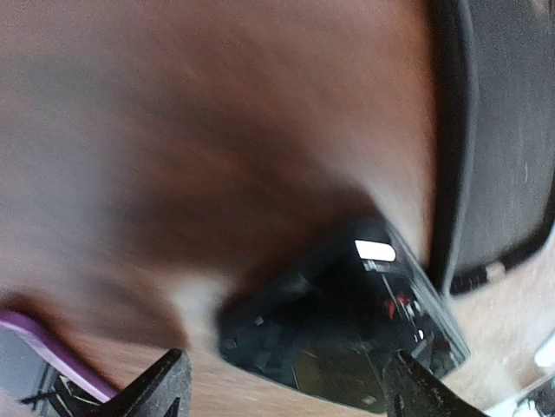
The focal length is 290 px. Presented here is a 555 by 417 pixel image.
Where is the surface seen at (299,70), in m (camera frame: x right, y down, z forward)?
(0.003, -0.035, 0.063)

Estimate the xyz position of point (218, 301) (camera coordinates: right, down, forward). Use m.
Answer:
(-0.021, 0.027, 0.089)

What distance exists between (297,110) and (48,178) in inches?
2.70

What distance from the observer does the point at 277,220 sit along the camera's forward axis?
0.080m

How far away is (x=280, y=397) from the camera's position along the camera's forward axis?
0.412 ft

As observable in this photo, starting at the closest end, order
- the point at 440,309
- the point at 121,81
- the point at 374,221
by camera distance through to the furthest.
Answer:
1. the point at 121,81
2. the point at 374,221
3. the point at 440,309

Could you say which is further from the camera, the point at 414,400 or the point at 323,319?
the point at 323,319

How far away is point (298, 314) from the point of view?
9.7 centimetres

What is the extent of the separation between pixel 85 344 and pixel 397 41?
0.478 feet

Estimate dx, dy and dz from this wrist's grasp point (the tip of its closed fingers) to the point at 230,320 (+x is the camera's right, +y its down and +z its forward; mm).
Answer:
(-20, -18, 1)

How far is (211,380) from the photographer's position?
0.358 ft

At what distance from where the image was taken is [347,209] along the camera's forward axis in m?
0.083

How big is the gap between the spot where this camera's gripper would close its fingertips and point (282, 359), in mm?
15

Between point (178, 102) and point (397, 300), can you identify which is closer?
point (178, 102)

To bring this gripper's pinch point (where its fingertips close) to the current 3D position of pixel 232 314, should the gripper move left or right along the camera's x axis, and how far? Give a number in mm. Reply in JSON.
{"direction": "left", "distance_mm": 19}

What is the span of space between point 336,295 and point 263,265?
28 millimetres

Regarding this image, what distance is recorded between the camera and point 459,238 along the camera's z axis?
0.325 feet

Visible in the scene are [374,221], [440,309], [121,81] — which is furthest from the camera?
[440,309]

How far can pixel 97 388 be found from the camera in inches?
3.69

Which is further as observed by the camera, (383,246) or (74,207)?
(383,246)

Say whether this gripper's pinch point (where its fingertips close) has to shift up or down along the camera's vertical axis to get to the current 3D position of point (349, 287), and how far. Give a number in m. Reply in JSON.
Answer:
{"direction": "up", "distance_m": 0.030}

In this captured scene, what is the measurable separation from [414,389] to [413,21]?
0.336 ft

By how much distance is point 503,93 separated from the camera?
0.246 ft

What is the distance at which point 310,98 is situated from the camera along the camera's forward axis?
6.7 cm

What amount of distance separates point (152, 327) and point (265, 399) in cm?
7.1

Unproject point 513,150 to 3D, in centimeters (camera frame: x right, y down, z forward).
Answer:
(8.8, -2.6, 8.7)

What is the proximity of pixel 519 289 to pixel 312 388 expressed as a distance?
0.449 ft
